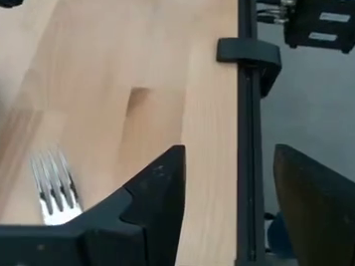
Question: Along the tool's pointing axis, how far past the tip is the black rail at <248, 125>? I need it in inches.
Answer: 6.0 inches.

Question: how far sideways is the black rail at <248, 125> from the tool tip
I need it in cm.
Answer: Right: 3.1 centimetres.

